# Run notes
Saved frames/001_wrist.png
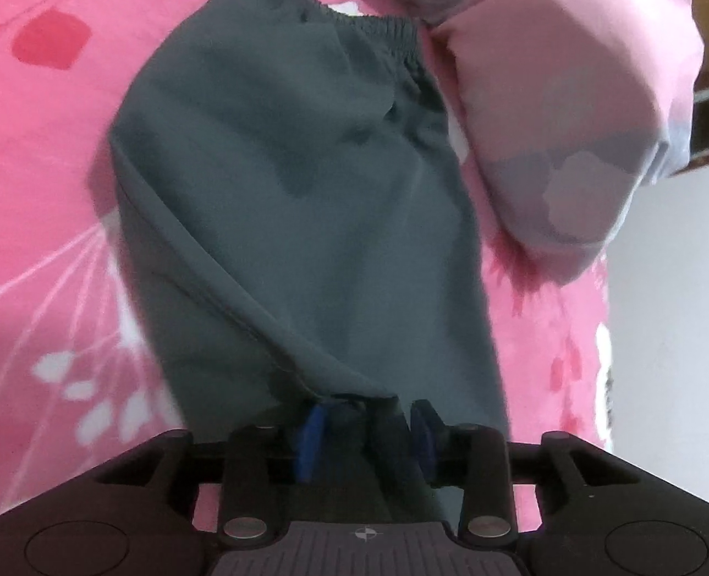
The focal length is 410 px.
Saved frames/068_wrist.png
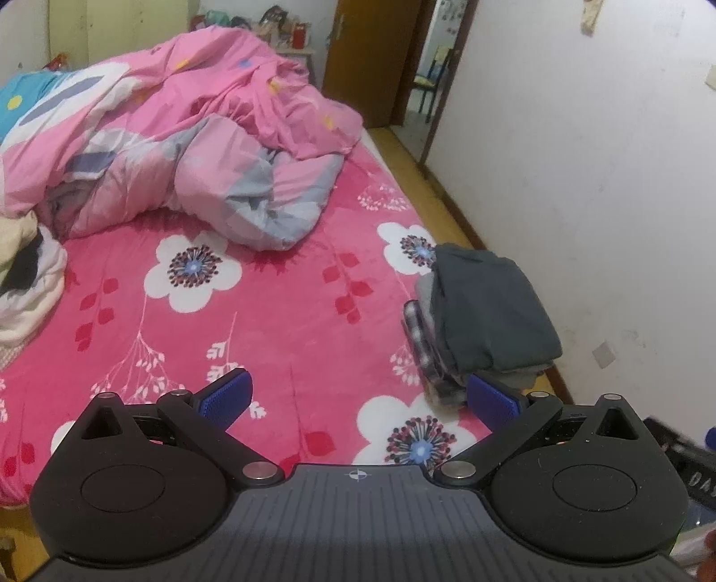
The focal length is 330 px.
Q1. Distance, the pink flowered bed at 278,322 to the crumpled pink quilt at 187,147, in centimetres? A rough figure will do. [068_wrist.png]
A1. 45 cm

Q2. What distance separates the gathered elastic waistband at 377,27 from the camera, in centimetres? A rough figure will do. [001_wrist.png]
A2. 23 cm

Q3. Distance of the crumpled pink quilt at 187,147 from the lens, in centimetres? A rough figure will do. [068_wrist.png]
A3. 63 cm

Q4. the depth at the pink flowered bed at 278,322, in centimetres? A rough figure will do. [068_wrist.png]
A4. 68 cm

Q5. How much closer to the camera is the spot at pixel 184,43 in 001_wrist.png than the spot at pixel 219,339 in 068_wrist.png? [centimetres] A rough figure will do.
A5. 49 cm

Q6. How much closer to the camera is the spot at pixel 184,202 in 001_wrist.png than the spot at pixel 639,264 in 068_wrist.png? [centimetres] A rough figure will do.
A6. 74 cm

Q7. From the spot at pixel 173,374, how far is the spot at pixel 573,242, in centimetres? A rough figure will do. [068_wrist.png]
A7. 145 cm

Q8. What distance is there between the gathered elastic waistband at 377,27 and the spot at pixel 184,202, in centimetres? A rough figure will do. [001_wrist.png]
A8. 18 cm

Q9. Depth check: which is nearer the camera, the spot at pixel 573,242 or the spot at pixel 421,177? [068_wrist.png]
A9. The spot at pixel 573,242

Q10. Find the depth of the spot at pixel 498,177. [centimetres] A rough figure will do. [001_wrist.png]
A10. 36 cm

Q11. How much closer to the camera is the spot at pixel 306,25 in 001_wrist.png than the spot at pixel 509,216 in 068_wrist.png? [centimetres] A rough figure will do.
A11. 139 cm

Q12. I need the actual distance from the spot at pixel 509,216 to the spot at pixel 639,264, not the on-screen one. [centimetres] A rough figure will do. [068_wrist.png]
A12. 78 cm

